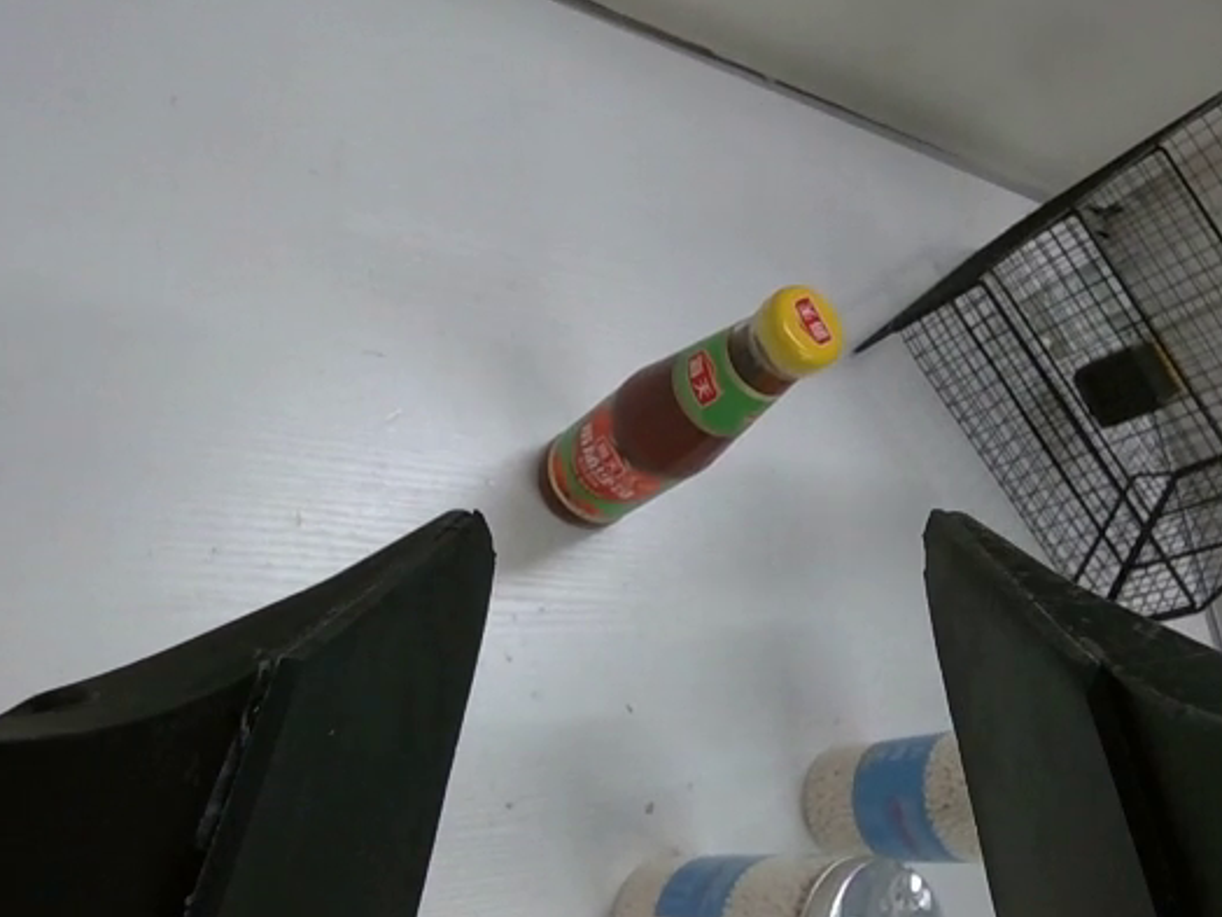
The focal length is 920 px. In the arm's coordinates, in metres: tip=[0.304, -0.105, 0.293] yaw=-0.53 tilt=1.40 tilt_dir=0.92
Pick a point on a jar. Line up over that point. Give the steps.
Jar: at (721, 915)
Going straight down, the gripper lands at: (312, 746)
Error right in the picture ≈ 0.140 m
Error up in the picture ≈ -0.061 m
Picture right, in the arm's axes = (cos(yaw), sin(yaw)) = (cos(-0.53), sin(-0.53)) = (0.863, -0.506)
Picture up, in the arm's axes = (-sin(yaw), cos(yaw)) = (0.506, 0.863)
Move = error right × picture right + error up × picture up = 0.140 × (0.863, -0.506) + (-0.061) × (0.506, 0.863) = (0.090, -0.123) m
Goal = tip + move = (0.304, -0.105) + (0.090, -0.123) = (0.394, -0.228) m
Length of the move = √(0.090² + (-0.123)²) = 0.152 m
Already lined up (within 0.02 m)? 0.152 ≥ 0.02, so no
